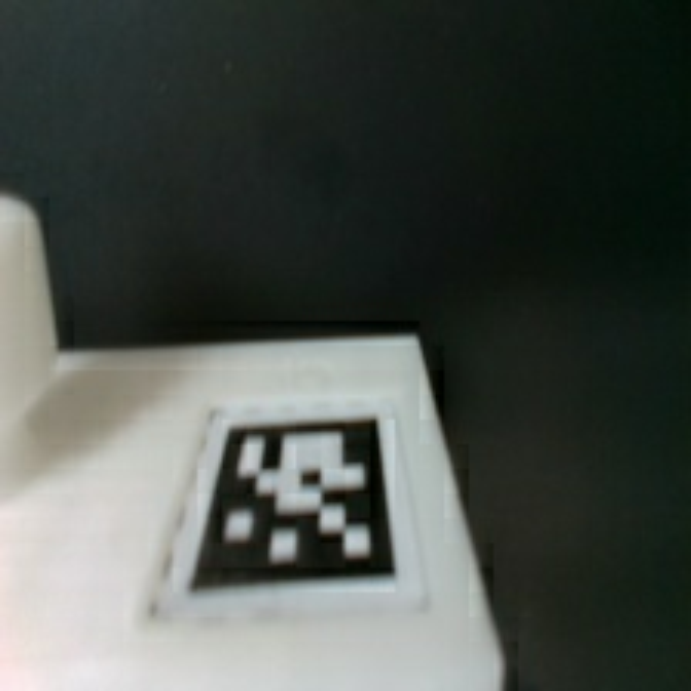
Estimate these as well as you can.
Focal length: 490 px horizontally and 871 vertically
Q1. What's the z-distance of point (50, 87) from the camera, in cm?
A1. 8.1 cm.

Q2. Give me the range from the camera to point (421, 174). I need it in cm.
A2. 8.6 cm.

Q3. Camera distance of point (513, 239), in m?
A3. 0.089 m.

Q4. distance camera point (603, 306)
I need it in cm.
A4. 9.2 cm.

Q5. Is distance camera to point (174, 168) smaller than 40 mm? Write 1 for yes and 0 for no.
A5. 0

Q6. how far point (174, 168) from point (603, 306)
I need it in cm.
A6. 7.9 cm.

